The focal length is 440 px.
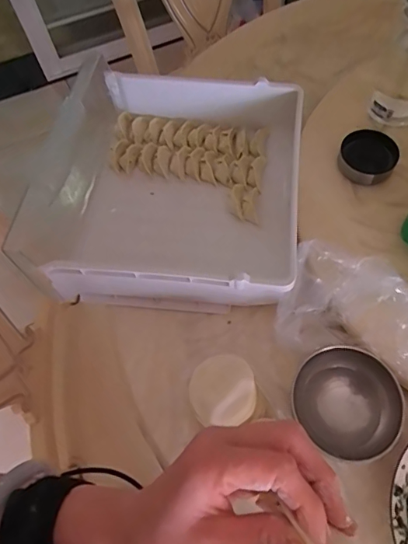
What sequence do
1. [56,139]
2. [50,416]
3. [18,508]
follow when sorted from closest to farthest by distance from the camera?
[18,508] → [56,139] → [50,416]

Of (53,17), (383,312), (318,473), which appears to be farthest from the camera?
(53,17)

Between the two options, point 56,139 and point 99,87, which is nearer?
point 56,139

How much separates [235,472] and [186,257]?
0.44 m

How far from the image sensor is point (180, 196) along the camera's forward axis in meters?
0.69

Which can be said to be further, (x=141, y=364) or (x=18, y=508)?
(x=141, y=364)

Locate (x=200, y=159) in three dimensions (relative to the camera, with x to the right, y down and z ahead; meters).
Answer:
(-0.005, -0.184, 0.705)

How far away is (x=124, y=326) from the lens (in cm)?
61.3

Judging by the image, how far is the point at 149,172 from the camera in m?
0.72

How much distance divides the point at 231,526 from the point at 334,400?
30.8 cm

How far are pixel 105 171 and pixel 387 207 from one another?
0.46 meters

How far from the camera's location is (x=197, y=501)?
0.23 m

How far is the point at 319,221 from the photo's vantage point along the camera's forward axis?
65.0 centimetres

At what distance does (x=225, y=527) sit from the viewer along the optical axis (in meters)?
0.24

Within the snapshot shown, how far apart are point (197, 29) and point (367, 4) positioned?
467 millimetres

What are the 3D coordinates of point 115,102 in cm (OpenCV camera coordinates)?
(-15.6, -29.8, 75.9)

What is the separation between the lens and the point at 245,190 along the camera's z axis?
0.68m

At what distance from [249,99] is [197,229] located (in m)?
0.23

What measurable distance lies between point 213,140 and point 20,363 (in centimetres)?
50.2

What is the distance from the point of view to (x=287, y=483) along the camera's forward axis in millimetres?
226

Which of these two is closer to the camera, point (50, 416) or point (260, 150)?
point (260, 150)

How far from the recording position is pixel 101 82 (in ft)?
2.37

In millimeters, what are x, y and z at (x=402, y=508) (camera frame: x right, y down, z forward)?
(202, 239, 450)
